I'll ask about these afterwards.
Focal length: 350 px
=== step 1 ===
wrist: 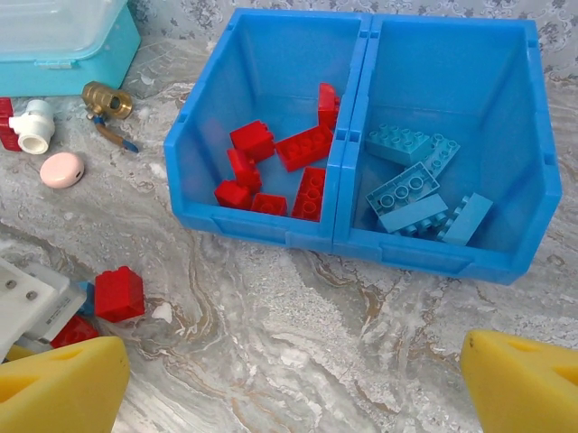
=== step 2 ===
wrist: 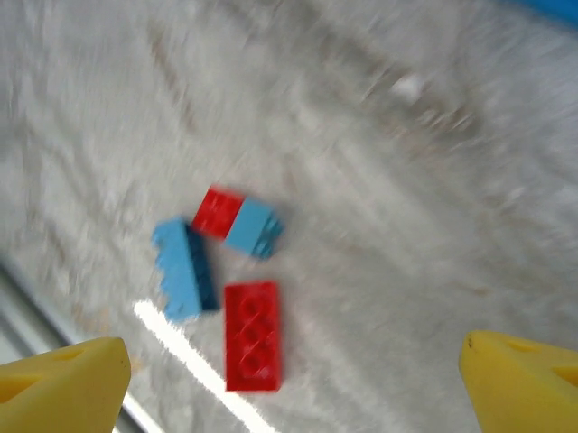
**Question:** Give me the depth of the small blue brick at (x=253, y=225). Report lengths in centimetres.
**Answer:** 21.9

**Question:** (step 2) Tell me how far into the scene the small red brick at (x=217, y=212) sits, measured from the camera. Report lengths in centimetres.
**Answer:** 23.3

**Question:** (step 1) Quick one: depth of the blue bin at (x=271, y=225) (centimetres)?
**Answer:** 31.4

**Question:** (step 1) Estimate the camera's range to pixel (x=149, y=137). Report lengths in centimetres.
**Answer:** 46.2

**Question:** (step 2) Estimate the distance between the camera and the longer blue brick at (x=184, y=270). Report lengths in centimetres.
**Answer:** 21.8

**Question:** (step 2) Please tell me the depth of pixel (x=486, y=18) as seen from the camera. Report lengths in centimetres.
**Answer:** 26.4

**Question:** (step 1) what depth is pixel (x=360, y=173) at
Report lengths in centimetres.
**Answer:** 35.8

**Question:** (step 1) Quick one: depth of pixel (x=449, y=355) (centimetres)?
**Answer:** 29.7

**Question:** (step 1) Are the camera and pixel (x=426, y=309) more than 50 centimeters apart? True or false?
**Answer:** false

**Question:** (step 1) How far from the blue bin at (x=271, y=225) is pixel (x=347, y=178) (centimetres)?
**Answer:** 8.4

